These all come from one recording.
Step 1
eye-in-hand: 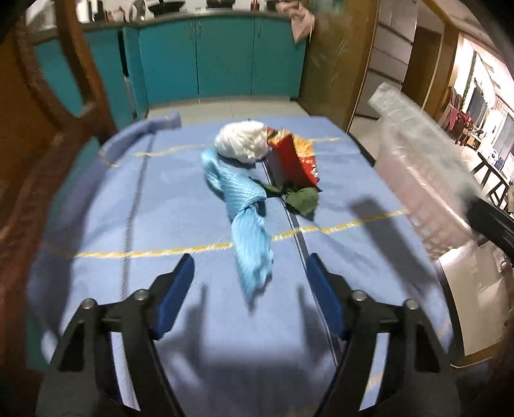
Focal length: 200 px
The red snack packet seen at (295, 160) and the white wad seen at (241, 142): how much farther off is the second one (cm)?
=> 3.2
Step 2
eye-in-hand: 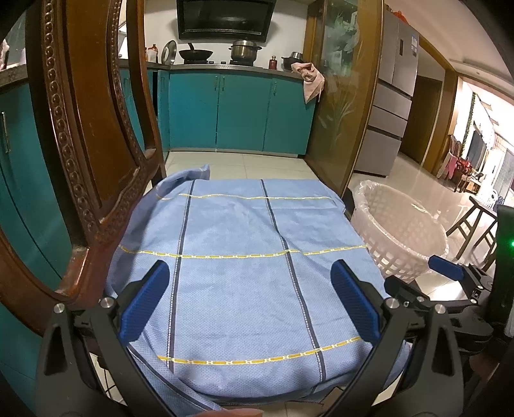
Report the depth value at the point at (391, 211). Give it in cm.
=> 45.5
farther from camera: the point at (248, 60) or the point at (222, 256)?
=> point at (248, 60)
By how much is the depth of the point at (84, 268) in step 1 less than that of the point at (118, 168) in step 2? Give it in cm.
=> 8.6
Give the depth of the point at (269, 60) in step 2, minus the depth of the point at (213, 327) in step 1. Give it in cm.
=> 149.6
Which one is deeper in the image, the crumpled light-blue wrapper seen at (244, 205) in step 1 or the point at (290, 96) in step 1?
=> point at (290, 96) in step 1
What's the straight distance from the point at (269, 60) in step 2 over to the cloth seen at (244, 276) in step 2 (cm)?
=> 211.7
